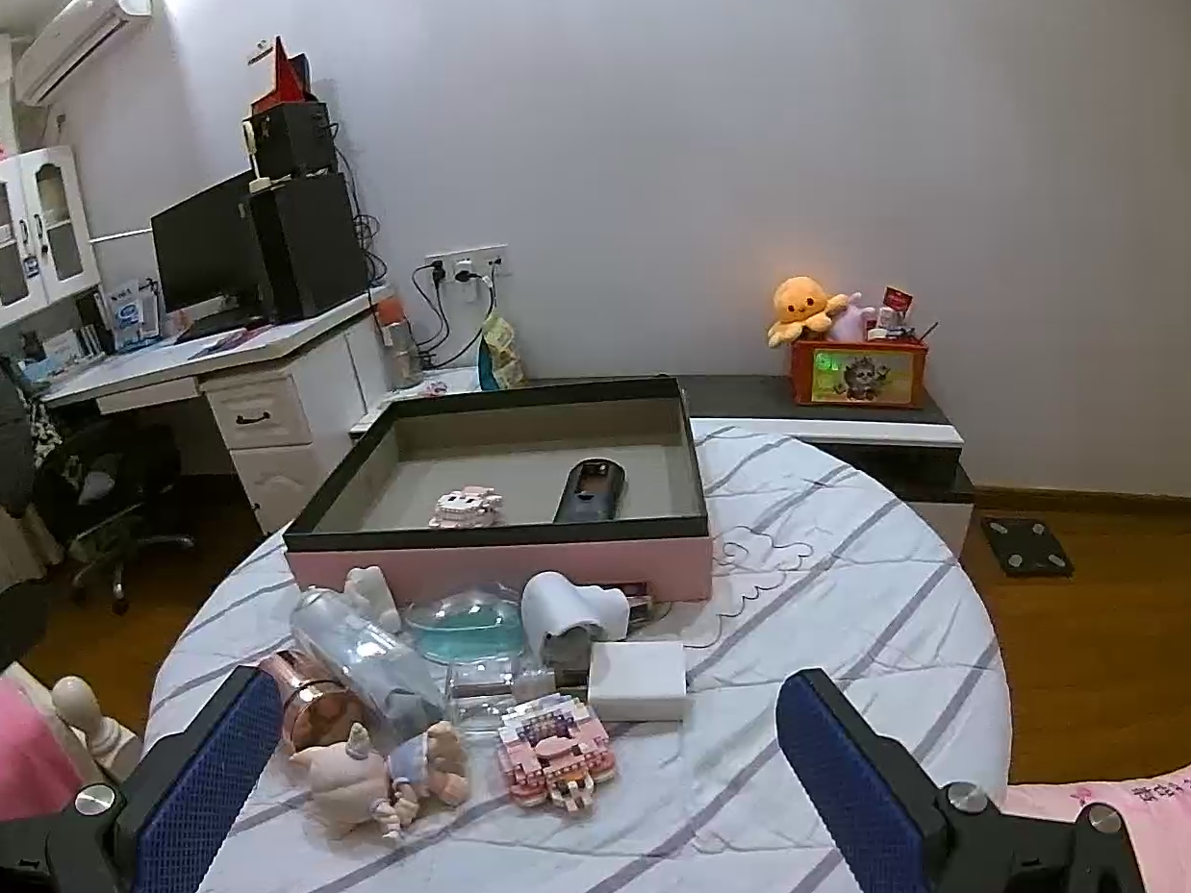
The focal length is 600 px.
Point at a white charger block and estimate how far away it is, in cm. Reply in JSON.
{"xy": [635, 678], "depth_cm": 28.4}
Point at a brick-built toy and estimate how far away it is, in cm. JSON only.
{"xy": [555, 747], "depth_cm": 25.4}
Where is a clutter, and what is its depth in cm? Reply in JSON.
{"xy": [801, 305], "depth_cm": 118.9}
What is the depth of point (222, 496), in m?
2.270
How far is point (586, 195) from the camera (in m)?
1.358
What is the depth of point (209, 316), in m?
1.779
